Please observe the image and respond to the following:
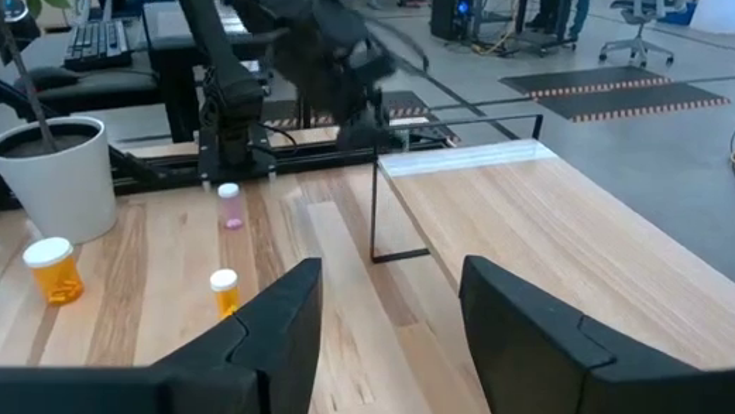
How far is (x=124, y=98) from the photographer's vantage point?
100.4 cm

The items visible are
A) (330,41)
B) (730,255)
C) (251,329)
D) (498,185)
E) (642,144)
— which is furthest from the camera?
(642,144)

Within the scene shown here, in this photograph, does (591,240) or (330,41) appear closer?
(591,240)

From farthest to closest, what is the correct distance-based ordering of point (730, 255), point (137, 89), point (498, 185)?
1. point (730, 255)
2. point (137, 89)
3. point (498, 185)

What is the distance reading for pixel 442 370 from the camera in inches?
17.58

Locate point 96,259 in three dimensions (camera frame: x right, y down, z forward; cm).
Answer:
(-35.1, 6.8, 57.7)

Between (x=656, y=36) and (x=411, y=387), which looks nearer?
(x=411, y=387)

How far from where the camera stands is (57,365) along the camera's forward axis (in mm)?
451

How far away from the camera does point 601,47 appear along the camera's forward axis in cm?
498.4

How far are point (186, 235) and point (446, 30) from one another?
197.66 inches

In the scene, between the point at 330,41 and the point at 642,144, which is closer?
the point at 330,41

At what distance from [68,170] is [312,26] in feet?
1.127

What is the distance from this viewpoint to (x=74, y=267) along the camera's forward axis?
506 millimetres

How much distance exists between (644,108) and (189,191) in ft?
12.392

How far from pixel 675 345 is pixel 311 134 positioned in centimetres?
71.6

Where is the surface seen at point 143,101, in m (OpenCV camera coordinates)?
(-0.519, -0.244, 1.030)

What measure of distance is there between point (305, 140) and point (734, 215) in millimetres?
2411

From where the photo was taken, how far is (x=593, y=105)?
3.605 meters

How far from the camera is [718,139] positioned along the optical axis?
10.130 feet

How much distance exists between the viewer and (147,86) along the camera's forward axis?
101.5 cm

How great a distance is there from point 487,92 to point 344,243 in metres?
3.440

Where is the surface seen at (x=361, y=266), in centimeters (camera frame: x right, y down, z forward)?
(-0.8, 7.4, 57.9)

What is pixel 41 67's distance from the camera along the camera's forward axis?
95.7 centimetres
